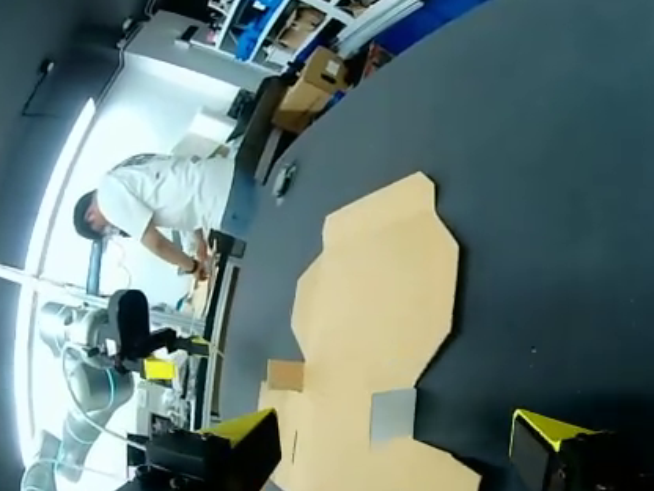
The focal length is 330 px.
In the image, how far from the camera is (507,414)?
0.149 meters

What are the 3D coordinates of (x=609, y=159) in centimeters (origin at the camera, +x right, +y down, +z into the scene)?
(16.1, -5.9, 13.8)

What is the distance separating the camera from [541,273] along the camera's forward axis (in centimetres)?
16.2

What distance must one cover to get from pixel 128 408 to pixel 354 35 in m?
3.934

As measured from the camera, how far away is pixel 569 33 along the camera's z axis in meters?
0.183

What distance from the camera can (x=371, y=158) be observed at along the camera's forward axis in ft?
1.319

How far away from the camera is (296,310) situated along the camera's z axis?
0.446 m

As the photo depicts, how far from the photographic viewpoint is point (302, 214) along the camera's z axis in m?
0.555

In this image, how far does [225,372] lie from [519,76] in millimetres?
802

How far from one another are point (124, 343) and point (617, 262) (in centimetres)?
52.5

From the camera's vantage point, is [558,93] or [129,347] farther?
[129,347]

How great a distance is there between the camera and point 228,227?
1.292 meters

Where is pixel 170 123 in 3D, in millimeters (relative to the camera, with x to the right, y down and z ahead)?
(-1739, -1348, 3154)

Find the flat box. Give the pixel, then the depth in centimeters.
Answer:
(374, 313), 29.0 centimeters

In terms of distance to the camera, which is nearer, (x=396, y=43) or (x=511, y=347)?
(x=511, y=347)

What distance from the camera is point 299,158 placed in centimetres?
70.1

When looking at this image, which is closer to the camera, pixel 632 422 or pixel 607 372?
pixel 632 422

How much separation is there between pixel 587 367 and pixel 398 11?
8.029ft
